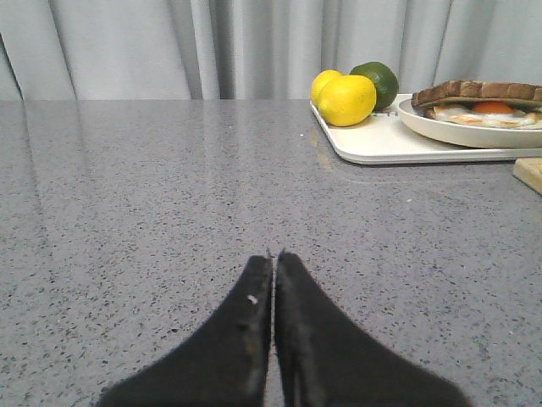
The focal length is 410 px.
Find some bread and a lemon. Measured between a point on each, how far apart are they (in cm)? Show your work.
Bread: pixel (452, 91), depth ≈ 45.4 cm
Lemon: pixel (347, 99), depth ≈ 50.4 cm
Gap across the image ≈ 10.4 cm
Depth gap = 50.4 - 45.4 = 5.0 cm
Distance = √(gap across the image² + depth gap²) = √(10.4² + 5.0²) = 11.5 cm
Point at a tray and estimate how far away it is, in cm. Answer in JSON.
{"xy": [381, 140], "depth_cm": 48.3}
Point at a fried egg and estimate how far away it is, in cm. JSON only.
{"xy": [486, 114], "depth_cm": 46.9}
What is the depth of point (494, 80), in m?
0.727
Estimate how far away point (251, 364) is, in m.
0.068
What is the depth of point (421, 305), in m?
0.227
